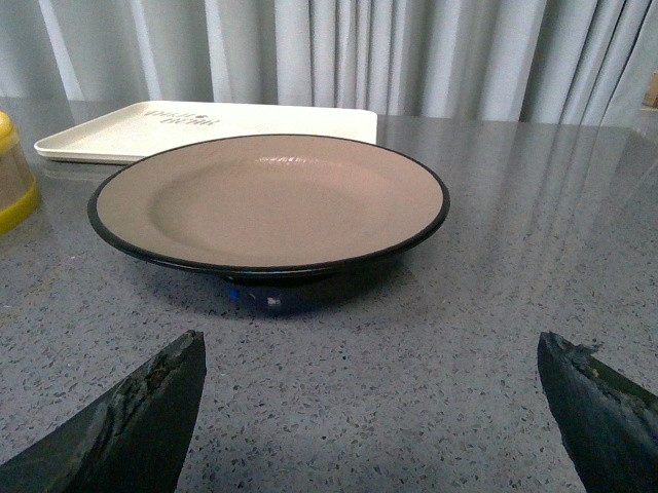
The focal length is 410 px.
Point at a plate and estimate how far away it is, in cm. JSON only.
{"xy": [252, 205], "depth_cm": 31.0}
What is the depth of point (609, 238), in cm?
31.7
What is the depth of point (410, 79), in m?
0.67
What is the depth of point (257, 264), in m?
0.18
